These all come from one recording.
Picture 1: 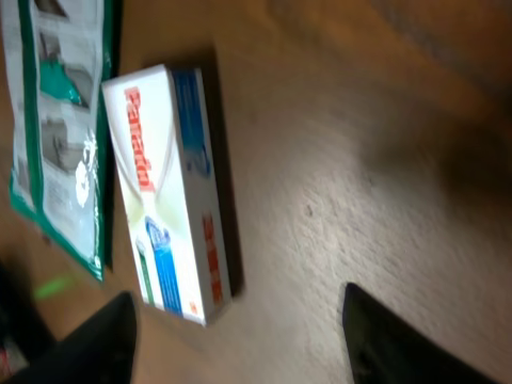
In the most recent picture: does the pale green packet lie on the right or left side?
Left.
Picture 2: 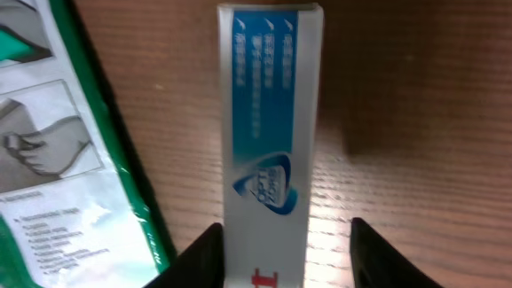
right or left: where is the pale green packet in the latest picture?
Left.
